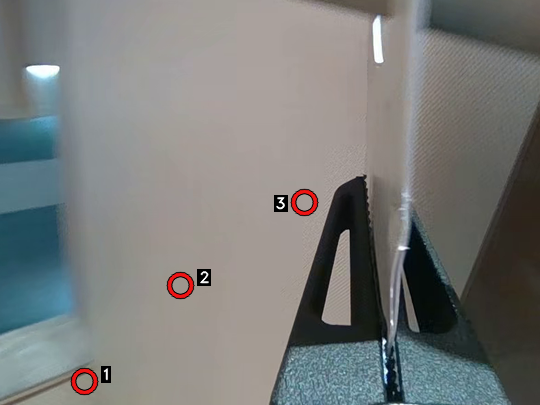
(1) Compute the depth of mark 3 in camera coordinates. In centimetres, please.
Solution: Depth: 23.6 centimeters.
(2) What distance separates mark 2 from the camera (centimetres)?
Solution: Roughly 40.6 centimeters from the viewpoint.
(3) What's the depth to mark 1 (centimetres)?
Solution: Looks like 115.4 centimeters.
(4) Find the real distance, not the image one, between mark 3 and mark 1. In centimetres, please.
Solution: I'd say 112.8 centimeters.
